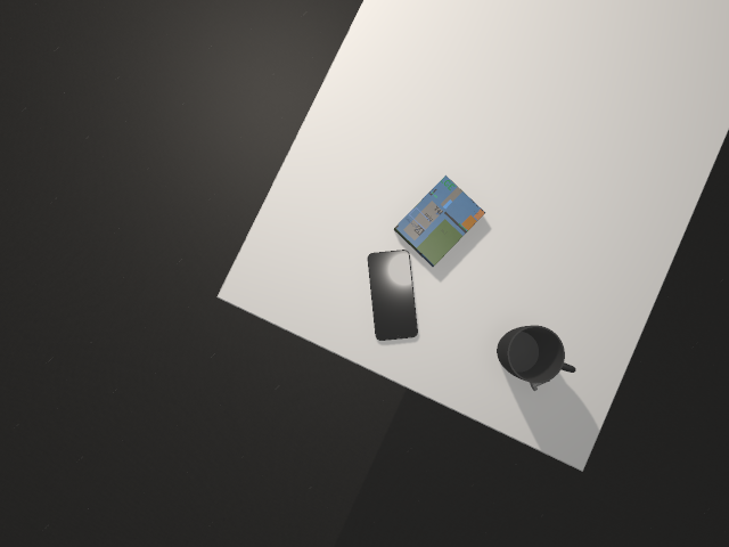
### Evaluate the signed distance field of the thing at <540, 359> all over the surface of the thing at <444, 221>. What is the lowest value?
7 in

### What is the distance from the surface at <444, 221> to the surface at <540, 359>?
12 in

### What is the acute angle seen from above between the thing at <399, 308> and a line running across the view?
84°

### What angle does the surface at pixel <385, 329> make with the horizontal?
0°

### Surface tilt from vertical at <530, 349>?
90°

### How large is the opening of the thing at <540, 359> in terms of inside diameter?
3 in

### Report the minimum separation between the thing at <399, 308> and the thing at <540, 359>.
6 in

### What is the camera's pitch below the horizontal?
85°

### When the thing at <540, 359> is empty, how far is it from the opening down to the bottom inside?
4 in

